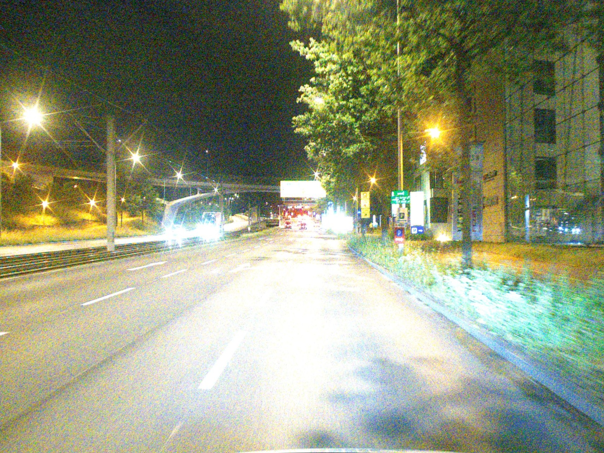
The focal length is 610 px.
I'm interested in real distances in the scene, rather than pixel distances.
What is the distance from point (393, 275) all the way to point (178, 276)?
640cm

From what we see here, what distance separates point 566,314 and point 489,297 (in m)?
1.17

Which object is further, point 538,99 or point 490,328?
point 538,99

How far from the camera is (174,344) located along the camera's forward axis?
8003mm

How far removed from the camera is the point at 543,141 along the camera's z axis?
144ft

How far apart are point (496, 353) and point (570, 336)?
2.89 ft

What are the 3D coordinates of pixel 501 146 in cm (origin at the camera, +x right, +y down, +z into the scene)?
(1462, -560, 4396)

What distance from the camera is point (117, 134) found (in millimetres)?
34736

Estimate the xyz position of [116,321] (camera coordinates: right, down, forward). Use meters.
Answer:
(-2.92, 1.42, 9.73)

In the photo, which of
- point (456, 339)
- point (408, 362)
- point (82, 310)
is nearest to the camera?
point (408, 362)

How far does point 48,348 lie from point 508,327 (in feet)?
19.3

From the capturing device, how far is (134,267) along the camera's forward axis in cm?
2154

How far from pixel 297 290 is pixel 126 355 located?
7.51 metres

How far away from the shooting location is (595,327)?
7.34 m

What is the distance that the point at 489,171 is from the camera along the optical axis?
156ft

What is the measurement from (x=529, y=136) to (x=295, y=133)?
21774 millimetres

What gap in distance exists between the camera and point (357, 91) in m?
30.1

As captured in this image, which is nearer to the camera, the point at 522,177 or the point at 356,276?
the point at 356,276

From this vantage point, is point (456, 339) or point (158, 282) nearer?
point (456, 339)

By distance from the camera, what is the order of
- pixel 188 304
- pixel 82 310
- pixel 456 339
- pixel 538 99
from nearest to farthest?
pixel 456 339 → pixel 82 310 → pixel 188 304 → pixel 538 99

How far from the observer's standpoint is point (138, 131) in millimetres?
33973

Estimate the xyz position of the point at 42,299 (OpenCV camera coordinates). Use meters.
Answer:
(-5.14, 1.38, 12.33)

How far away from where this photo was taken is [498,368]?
21.6ft
